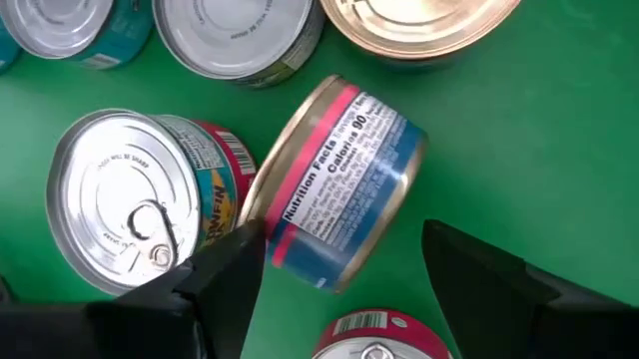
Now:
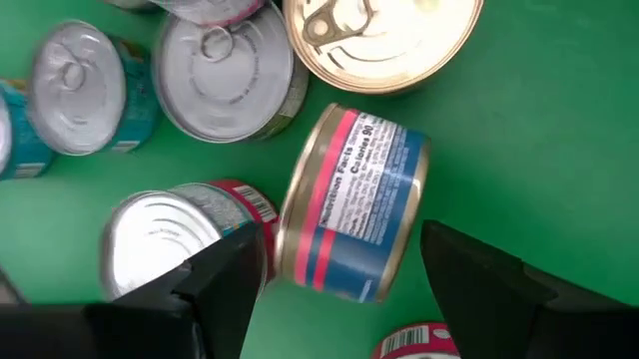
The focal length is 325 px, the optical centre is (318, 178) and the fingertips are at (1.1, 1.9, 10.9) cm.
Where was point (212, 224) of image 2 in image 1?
[186, 162]
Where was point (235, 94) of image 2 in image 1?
[239, 28]
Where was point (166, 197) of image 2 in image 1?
[142, 122]
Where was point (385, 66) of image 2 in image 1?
[407, 31]
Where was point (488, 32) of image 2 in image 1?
[517, 26]
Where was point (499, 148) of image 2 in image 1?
[497, 149]
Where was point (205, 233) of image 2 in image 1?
[177, 170]
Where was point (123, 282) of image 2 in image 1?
[74, 211]
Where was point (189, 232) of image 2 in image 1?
[160, 166]
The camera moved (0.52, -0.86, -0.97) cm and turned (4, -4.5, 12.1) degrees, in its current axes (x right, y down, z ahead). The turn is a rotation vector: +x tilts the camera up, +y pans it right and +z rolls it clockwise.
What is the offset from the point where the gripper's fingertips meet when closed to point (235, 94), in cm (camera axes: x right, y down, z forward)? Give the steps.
Match in image 1: (239, 28)
Lens distortion: small
Without the rotation = (239, 28) rotated by (-4, 4.5, -12.1) degrees = (241, 73)
Parallax in y = 73 − 94 = -21 px
Pixels from centre = 73 − 178 = -105 px
Depth = (focal length × move down − pixels from centre × move ahead) / parallax = (325 × (-0.86) − (-105) × (-0.97)) / (-21) = (-279.5 − 101.85) / (-21) = -381.35 / (-21) = 18.2 cm
Right of the camera = (x − centre x) × depth / focal length = (235 − 318) × 18.2 / 325 = -4.6 cm
Down from the camera = (y − centre y) × depth / focal length = (94 − 178) × 18.2 / 325 = -4.7 cm
Offset = (right, down, depth) − fingertips = (-4.6, -4.7, 18.2) − (1.1, 1.9, 10.9) = (-5.7, -6.6, 7.3) cm
Is that point where the fingertips would close? no
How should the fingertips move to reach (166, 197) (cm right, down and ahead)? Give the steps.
Match in image 1: (142, 122)
Lens distortion: small, but the parallax is too slight for a reliable depth
Depth by eye ≈ 15.6 cm
Right of the camera = (x − centre x) × depth / focal length = (166 − 318) × 15.6 / 325 = -7.3 cm
Down from the camera = (y − centre y) × depth / focal length = (197 − 178) × 15.6 / 325 = 0.9 cm
Offset = (right, down, depth) − fingertips = (-7.3, 0.9, 15.6) − (1.1, 1.9, 10.9) = (-8.4, -1.0, 4.7) cm
Is that point where the fingertips would close? no
